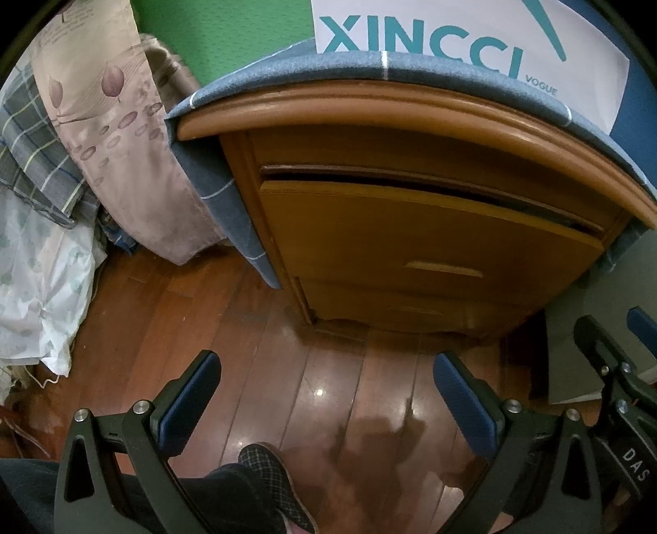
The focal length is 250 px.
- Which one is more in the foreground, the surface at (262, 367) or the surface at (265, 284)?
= surface at (262, 367)
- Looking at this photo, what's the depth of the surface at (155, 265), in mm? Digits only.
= 703
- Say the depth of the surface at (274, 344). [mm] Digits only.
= 543
